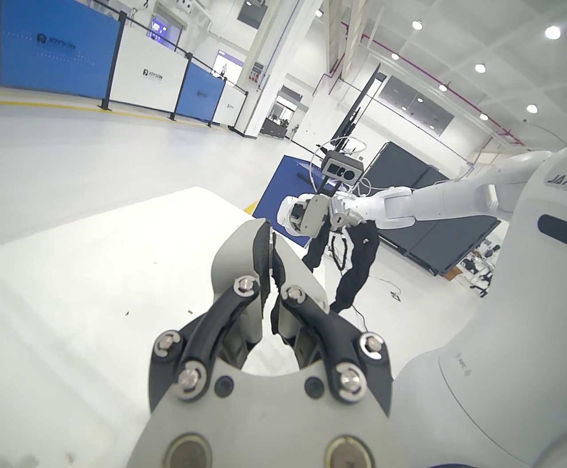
Prompt: Can you tell how far the spot at pixel (78, 211) is from the camera?
A. 0.57m B. 1.21m
Response: B

Prompt: The spot at pixel (179, 358) is how far from the camera?
A. 0.05m B. 0.03m C. 0.02m D. 0.07m
Response: D

Prompt: Camera distance of the spot at pixel (242, 29)?
A. 5.00m B. 3.43m
Response: A

Prompt: Give the depth of the spot at pixel (419, 299) relative to the camera.
A. 2.76m B. 1.63m C. 0.97m D. 0.57m
Response: A

Prompt: Let me know the depth of the spot at pixel (359, 164).
A. 0.06m B. 0.11m C. 0.35m D. 0.19m
Response: C

Prompt: distance camera the spot at pixel (79, 193)
A. 2.52m B. 0.70m C. 1.33m D. 4.77m
Response: C

Prompt: camera to the spot at pixel (181, 136) distance pls
A. 5.50m B. 3.38m
Response: B

Prompt: Estimate the distance that separates the spot at pixel (79, 193) and the spot at pixel (419, 299).
A. 2.43m B. 3.72m
Response: B

